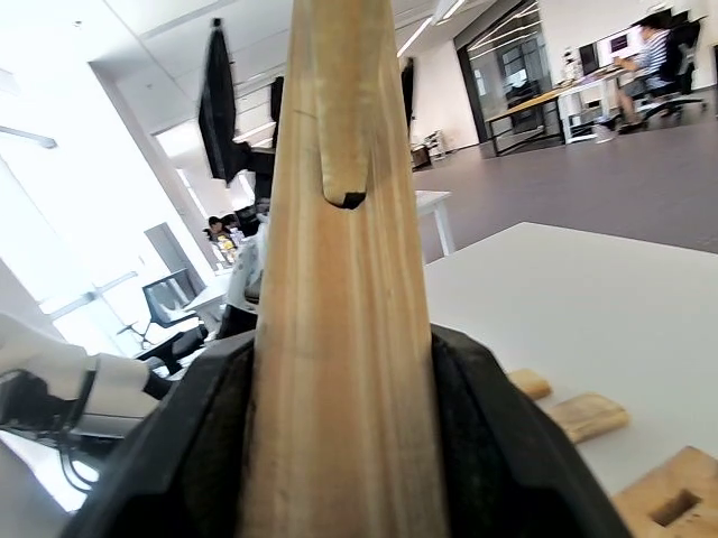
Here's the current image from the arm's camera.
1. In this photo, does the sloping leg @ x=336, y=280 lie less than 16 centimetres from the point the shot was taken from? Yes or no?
Yes
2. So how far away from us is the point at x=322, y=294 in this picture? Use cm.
I'd say 8.1 centimetres.
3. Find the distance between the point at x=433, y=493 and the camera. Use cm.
6.7 centimetres, roughly.
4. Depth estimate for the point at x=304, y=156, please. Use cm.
It's 8.9 centimetres away.
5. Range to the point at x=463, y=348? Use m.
It's 0.074 metres away.
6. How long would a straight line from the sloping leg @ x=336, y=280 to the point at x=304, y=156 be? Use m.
Best guess: 0.035 metres.
